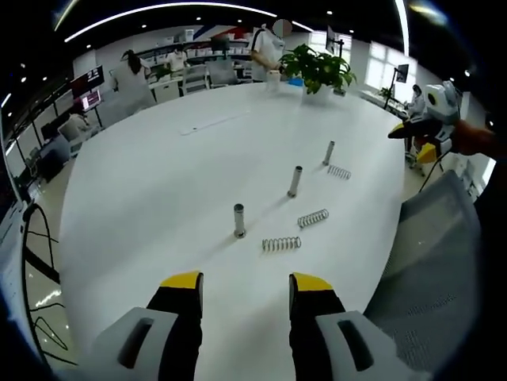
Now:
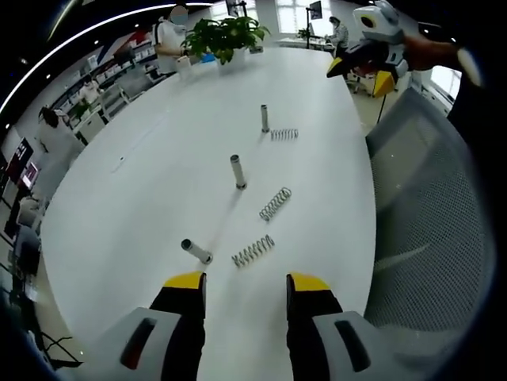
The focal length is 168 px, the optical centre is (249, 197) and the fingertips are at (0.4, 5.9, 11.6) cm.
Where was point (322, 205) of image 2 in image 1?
[347, 236]
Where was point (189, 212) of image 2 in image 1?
[241, 194]
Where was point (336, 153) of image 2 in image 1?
[373, 204]
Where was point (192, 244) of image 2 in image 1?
[242, 210]
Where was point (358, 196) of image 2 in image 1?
[377, 244]
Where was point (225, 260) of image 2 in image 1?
[255, 241]
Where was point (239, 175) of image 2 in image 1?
[295, 184]
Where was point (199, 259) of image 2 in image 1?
[234, 230]
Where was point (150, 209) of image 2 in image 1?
[206, 178]
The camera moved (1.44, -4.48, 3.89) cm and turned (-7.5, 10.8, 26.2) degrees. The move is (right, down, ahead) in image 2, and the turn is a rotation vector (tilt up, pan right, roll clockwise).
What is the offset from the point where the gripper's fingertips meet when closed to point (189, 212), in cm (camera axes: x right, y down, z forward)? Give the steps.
Same point in image 1: (241, 194)
Lens distortion: small
With the camera's turn undone = (241, 194) rotated by (7.5, -10.8, -26.2) degrees = (204, 183)
Shift in y = 183 - 212 = -29 px
Pixels from centre = 183 - 197 = -14 px
Depth = (focal length × move down - pixels from centre × move ahead) / shift = (168 × (-4.48) - (-14) × 3.89) / (-29) = (-752.64 - (-54.46)) / (-29) = -698.18 / (-29) = 24.1 cm
Right of the camera ≈ -8.9 cm
Down from the camera ≈ 2.2 cm
Offset = (right, down, depth) - fingertips = (-8.9, 2.2, 24.1) - (0.4, 5.9, 11.6) = (-9.3, -3.7, 12.5) cm
Between the fingers? no
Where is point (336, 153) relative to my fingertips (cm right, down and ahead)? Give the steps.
Same point in image 1: (373, 204)
Lens distortion: too large to triangulate
Depth ≈ 26.7 cm
Right of the camera ≈ 15.7 cm
Down from the camera ≈ -8.0 cm
Offset = (right, down, depth) - fingertips = (15.7, -8.0, 26.7) - (0.4, 5.9, 11.6) = (15.3, -13.9, 15.1) cm
Between the fingers? no
